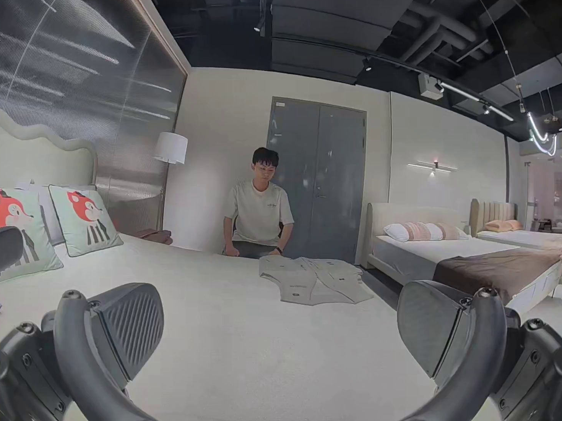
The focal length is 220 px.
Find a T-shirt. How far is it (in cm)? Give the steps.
Location: (258, 211)
Opposite edges: (255, 242), (261, 191)
Size in pixels = √((261 − 255)² + (242 − 191)²) = 51 px
Real size ≈ 40.6 cm
Depth = focal length × real size / size in pixels = 220 × 40.6 / 51 = 175.1 cm
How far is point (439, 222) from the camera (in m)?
2.74
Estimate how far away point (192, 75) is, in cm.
291.8
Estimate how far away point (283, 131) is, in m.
2.96
